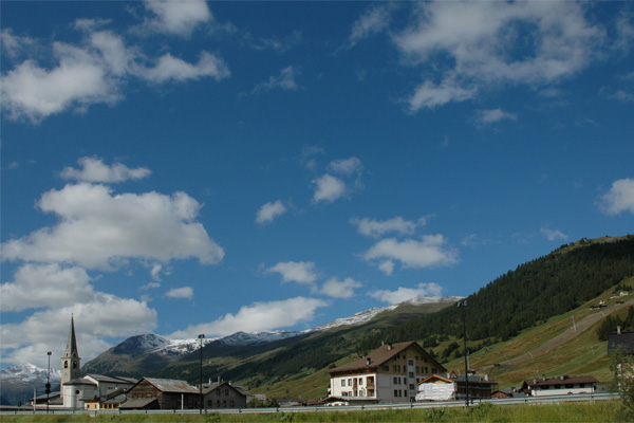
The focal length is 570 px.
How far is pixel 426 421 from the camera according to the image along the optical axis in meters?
41.2

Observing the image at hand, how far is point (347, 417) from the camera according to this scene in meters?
46.5

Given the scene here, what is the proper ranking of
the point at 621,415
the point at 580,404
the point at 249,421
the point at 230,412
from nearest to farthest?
the point at 621,415 → the point at 580,404 → the point at 249,421 → the point at 230,412

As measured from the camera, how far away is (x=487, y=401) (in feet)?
167

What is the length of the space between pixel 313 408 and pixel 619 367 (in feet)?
109

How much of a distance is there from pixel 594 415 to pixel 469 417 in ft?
26.9

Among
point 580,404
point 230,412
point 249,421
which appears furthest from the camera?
point 230,412

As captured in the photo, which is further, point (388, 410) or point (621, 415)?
point (388, 410)

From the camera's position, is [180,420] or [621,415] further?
[180,420]

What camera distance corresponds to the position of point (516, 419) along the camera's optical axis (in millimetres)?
38562

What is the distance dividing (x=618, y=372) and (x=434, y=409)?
16.9 meters

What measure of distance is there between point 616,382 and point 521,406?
12.7m

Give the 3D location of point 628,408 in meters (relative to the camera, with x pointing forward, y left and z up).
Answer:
(31.19, -17.04, -10.79)

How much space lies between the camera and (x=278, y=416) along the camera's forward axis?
49.9m

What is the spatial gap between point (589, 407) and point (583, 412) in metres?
1.57

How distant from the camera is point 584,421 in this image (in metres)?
34.9

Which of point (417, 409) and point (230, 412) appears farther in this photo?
point (230, 412)

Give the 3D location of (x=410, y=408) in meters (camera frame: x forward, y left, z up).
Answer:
(47.59, -7.82, -16.47)

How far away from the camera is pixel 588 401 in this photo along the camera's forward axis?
4347 cm

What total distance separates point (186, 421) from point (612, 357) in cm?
3677

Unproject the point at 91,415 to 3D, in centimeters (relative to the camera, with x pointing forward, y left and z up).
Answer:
(6956, 2756, -2485)

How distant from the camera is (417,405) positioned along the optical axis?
2051 inches

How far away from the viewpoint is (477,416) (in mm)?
40406
